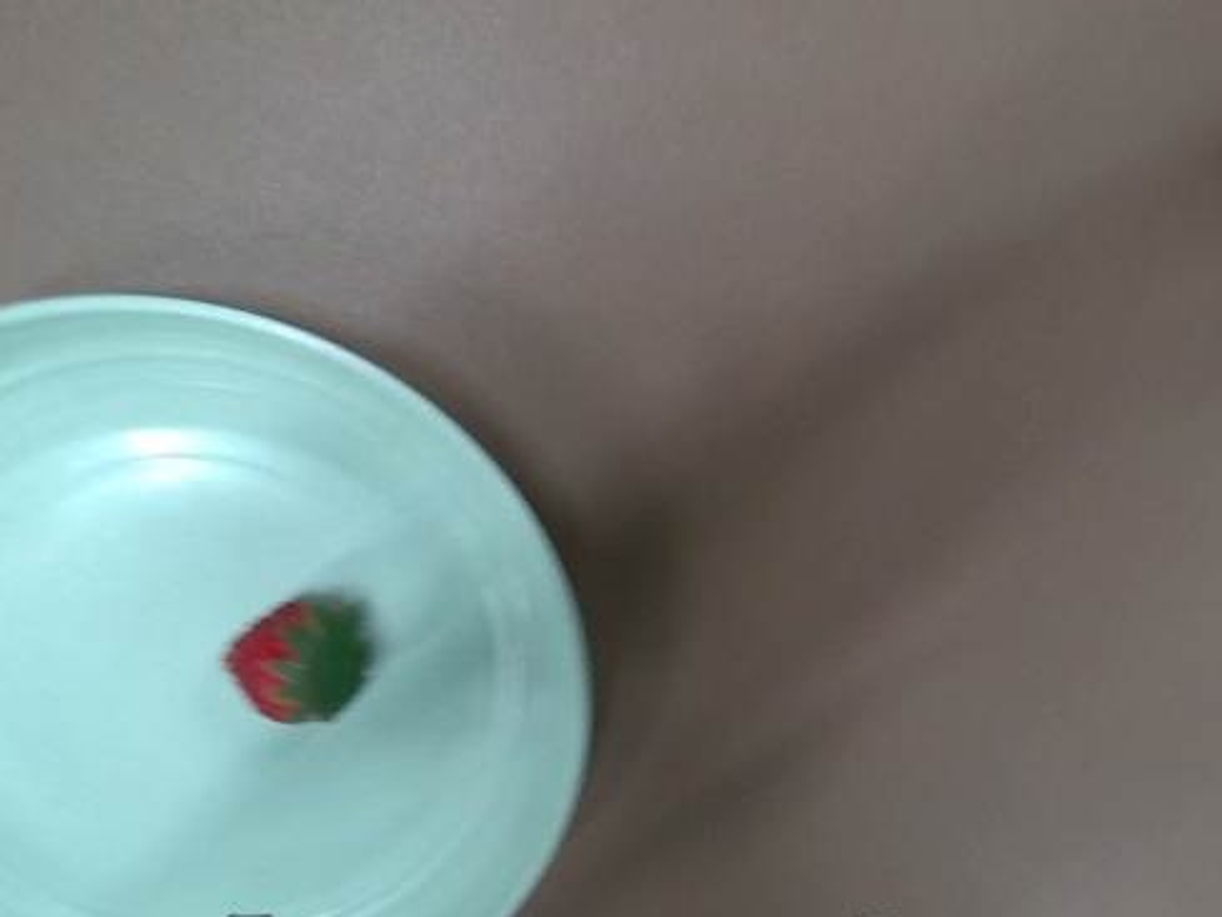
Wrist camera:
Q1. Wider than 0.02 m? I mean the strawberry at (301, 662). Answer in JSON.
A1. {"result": true}

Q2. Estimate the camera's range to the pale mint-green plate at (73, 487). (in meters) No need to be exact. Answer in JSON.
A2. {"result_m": 0.23}

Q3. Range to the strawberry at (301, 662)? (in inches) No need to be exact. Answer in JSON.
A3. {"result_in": 9}

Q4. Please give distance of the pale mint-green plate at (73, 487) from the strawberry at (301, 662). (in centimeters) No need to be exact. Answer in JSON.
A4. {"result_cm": 7}

